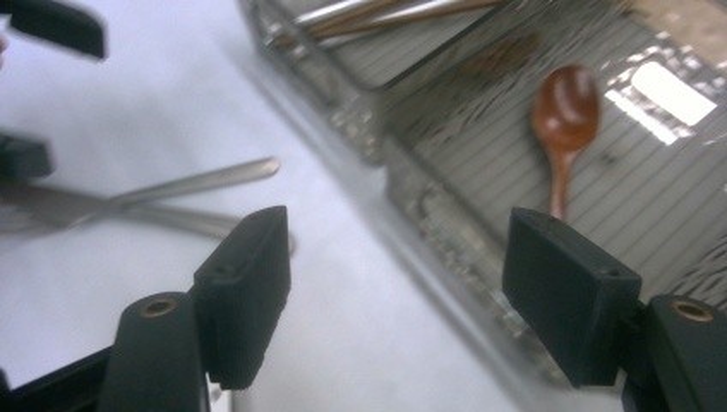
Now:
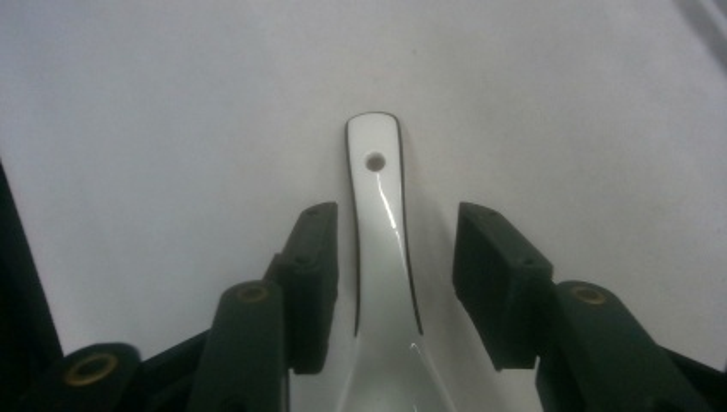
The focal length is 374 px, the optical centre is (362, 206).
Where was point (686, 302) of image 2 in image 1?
out of view
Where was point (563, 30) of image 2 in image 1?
[327, 279]
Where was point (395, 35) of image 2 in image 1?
hidden
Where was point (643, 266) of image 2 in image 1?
out of view
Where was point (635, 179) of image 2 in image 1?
[376, 367]
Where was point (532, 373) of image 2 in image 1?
on the gripper
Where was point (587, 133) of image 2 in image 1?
[346, 342]
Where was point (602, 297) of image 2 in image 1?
on the gripper
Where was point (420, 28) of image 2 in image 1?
hidden
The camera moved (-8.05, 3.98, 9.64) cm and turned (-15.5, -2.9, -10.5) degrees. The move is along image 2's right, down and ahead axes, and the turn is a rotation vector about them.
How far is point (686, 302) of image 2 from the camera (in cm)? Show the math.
Same point in image 1: out of view, so can't triangulate
Depth ≈ 11.3 cm
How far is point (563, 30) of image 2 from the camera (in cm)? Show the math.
Same point in image 1: (327, 279)
Lens distortion: small
Corrected for the turn = (327, 279) rotated by (15.5, 2.9, 10.5) degrees = (343, 172)
Disparity in x = 343 - 563 = -220 px
Pixels from centre = 343 - 362 = -19 px
Depth = (focal length · move right - pixels from centre · move ahead) / disparity = (374 · (-8.05) - (-19) · 9.64) / (-220) = (-3010.7 - (-183.16)) / (-220) = -2827.54 / (-220) = 12.9 cm
